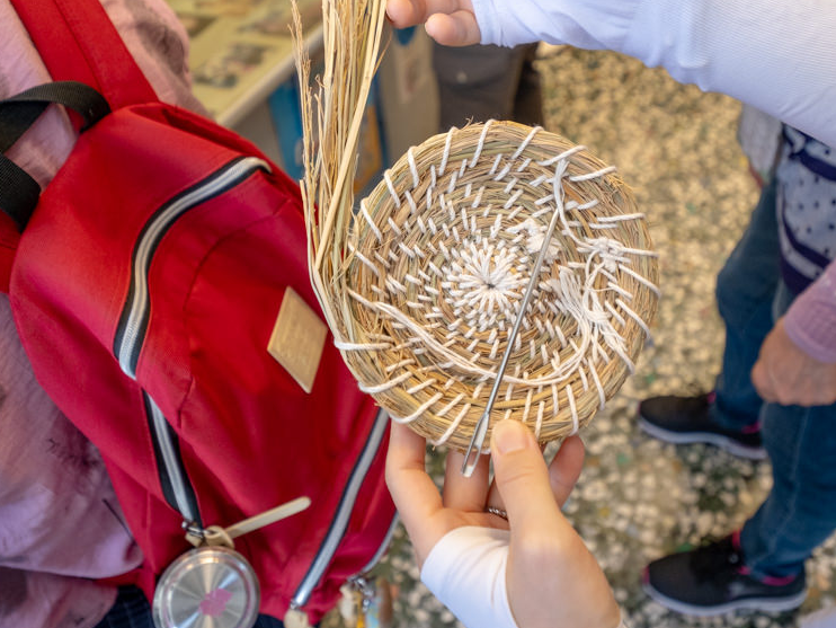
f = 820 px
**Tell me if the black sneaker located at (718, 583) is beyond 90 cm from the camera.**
yes

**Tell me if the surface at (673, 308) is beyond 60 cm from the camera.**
yes

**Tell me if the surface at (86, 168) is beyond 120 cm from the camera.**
no

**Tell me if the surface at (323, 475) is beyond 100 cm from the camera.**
no

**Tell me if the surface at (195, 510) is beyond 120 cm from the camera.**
no

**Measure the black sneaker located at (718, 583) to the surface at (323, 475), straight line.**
roughly 659 mm

